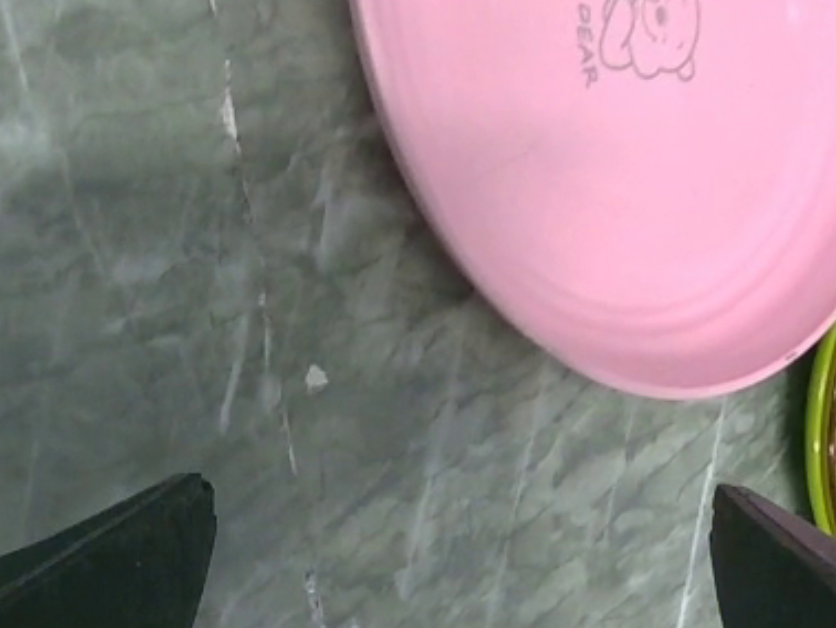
* **hand lateral shift for the pink plate at <653, 71>:** right: 1.8 in
* **the pink plate at <653, 71> approach depth from the jaw tips:** 5.1 in
